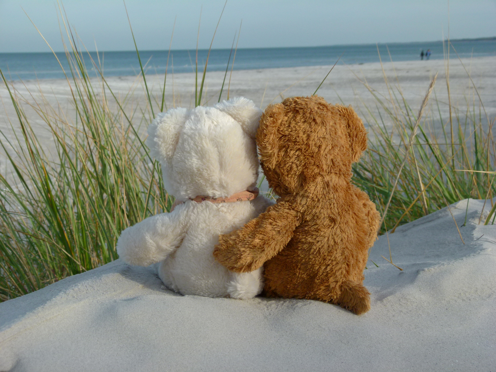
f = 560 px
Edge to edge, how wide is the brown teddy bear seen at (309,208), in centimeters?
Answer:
17.8 cm
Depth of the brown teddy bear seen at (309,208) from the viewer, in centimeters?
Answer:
63.5 cm
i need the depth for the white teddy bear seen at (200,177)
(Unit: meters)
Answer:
0.644 m
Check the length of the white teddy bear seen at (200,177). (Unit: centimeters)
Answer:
22.3 cm
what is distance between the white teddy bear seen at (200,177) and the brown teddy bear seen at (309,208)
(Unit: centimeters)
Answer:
12.8 cm
